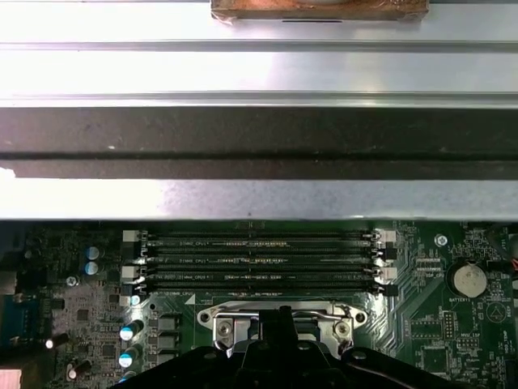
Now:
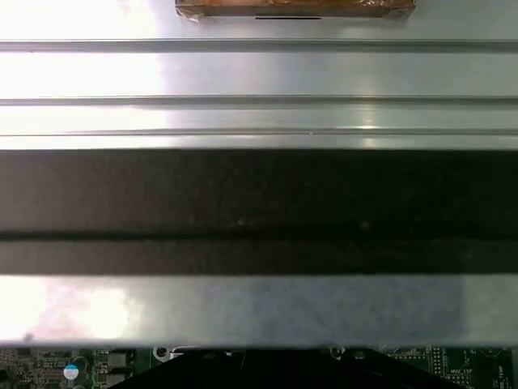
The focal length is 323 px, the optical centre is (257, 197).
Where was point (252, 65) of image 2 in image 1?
[279, 63]
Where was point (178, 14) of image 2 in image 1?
[213, 18]
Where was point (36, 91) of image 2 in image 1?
[83, 87]
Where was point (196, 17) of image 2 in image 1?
[229, 20]
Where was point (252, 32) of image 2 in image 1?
[279, 33]
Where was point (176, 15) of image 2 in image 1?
[211, 18]
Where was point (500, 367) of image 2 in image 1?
[505, 332]
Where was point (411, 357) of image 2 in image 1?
[426, 322]
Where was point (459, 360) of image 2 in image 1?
[468, 325]
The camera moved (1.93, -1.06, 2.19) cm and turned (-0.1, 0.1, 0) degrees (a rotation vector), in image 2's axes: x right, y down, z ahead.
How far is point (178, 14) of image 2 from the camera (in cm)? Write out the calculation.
Same point in image 1: (213, 18)
Lens distortion: small
With the camera's turn undone = (213, 18) rotated by (0.1, -0.1, 0) degrees = (212, 17)
Parallax in x = 212 - 178 = 34 px
Pixels from centre = 212 - 257 = -45 px
Depth = (focal length * move right - pixels from centre * move ahead) / parallax = (323 * 1.93 - (-45) * 2.19) / 34 = (623.39 - (-98.55)) / 34 = 721.94 / 34 = 21.2 cm
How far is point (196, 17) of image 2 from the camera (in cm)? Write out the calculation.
Same point in image 1: (229, 20)
Lens distortion: small
With the camera's turn undone = (229, 20) rotated by (0.1, -0.1, 0) degrees = (228, 19)
Parallax in x = 228 - 196 = 32 px
Pixels from centre = 228 - 257 = -29 px
Depth = (focal length * move right - pixels from centre * move ahead) / parallax = (323 * 1.93 - (-29) * 2.19) / 32 = (623.39 - (-63.51)) / 32 = 686.9 / 32 = 21.5 cm
